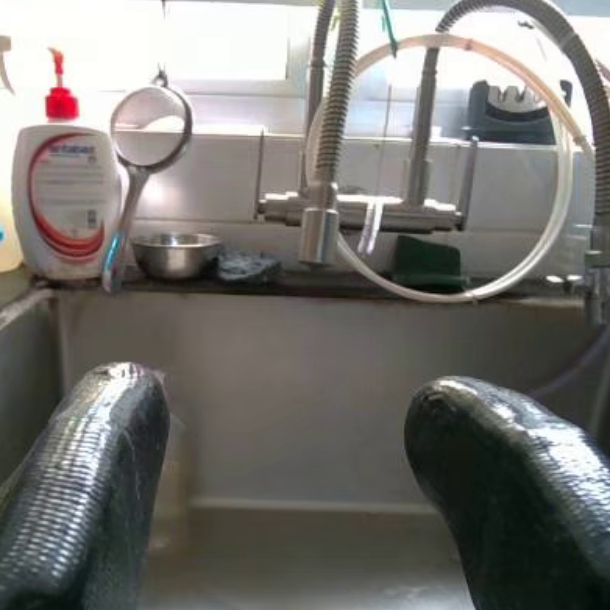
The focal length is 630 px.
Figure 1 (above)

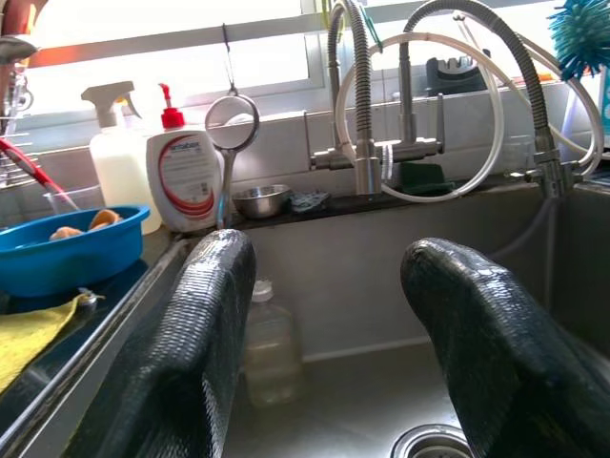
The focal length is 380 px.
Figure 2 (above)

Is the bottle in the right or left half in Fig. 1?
left
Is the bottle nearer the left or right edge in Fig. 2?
left
